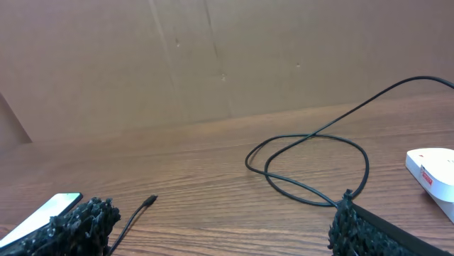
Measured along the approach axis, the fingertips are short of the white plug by 16.6 cm.
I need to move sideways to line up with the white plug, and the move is 24.9 cm right.
